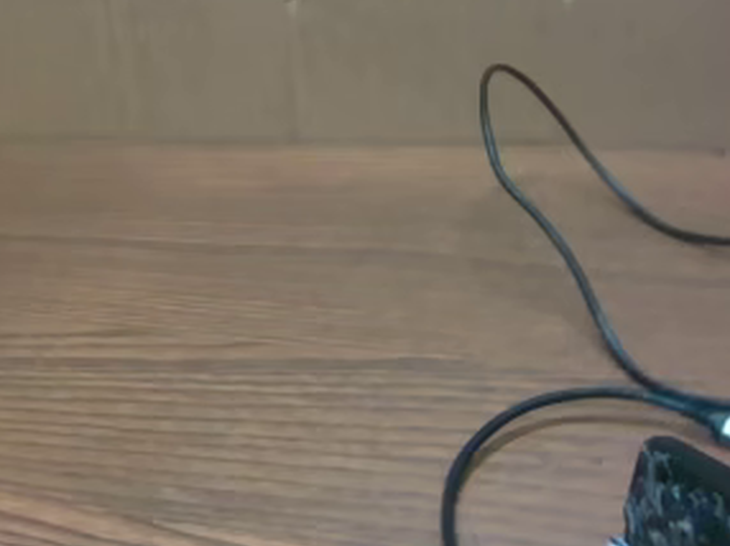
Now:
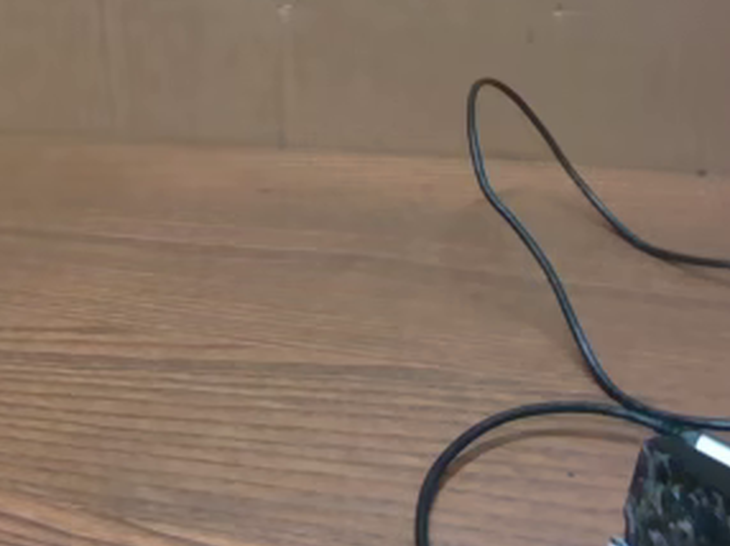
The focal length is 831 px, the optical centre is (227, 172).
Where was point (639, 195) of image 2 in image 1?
[658, 176]
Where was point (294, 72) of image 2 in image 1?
[305, 68]
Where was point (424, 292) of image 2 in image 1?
[444, 282]
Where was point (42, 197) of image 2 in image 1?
[58, 203]
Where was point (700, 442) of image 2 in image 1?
[728, 425]
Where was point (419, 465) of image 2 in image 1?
[444, 457]
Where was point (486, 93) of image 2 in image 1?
[498, 79]
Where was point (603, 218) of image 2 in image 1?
[622, 201]
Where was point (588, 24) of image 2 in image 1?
[599, 6]
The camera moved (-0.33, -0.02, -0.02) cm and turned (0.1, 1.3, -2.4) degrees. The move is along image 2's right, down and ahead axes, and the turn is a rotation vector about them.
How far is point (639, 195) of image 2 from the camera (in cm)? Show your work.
In image 1: (658, 176)
Lens distortion: small
Without the rotation = (658, 176) rotated by (-0.1, -1.3, 2.4) degrees = (634, 195)
Disparity in x = 634 − 639 = -5 px, too small to triangulate
Depth ≈ 54.7 cm
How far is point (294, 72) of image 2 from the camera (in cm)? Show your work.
In image 1: (305, 68)
Lens distortion: small
Without the rotation = (305, 68) rotated by (-0.1, -1.3, 2.4) degrees = (290, 73)
Disparity in x = 290 − 294 = -4 px, too small to triangulate
Depth ≈ 63.6 cm
